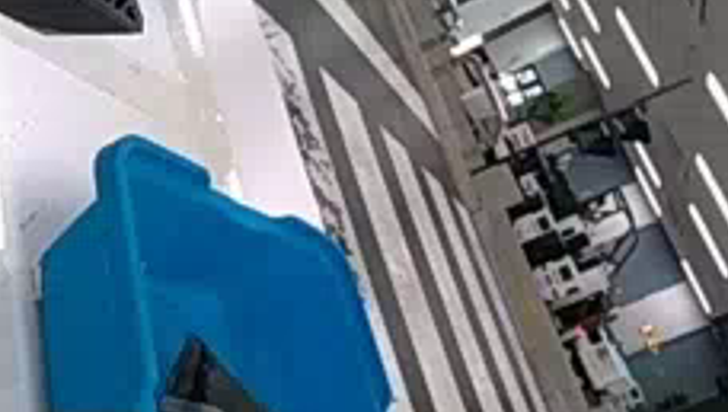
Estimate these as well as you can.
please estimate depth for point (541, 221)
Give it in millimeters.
8792 millimeters.

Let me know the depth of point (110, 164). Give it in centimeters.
29.5 centimeters.

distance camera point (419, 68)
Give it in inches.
300.7 inches.

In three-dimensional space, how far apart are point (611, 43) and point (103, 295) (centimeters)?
787.4 centimeters.

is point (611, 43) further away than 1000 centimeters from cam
No.

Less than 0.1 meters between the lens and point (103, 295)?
No.

